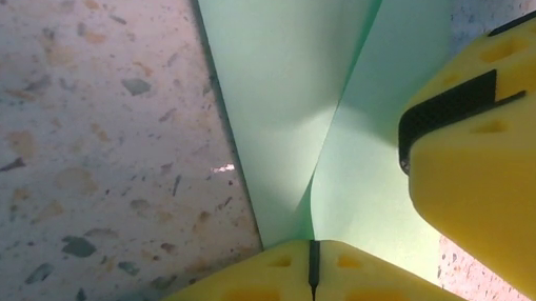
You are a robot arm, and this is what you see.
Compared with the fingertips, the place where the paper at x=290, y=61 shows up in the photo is higher.
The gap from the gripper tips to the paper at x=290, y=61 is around 46 millimeters.
